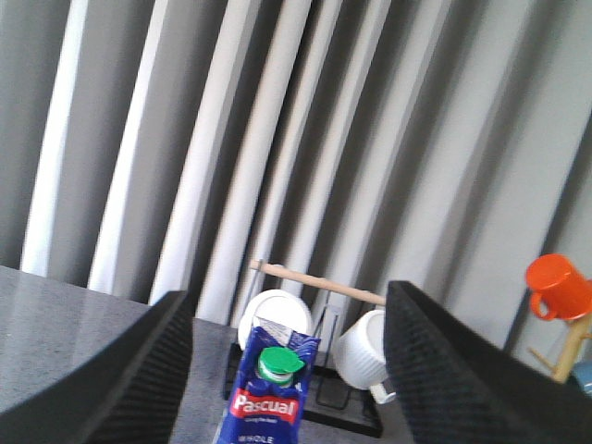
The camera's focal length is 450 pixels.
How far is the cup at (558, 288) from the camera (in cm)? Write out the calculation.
Actual size ≈ 9.1 cm
Opposite edges: (558, 254), (558, 317)
Size in the image = 317 - 254 = 63 px
Depth = focal length * actual size / size in the image = 450 * 9.1 / 63 = 65.0 cm
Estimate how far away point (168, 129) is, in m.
0.767
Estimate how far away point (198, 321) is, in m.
0.793
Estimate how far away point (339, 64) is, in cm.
74.2
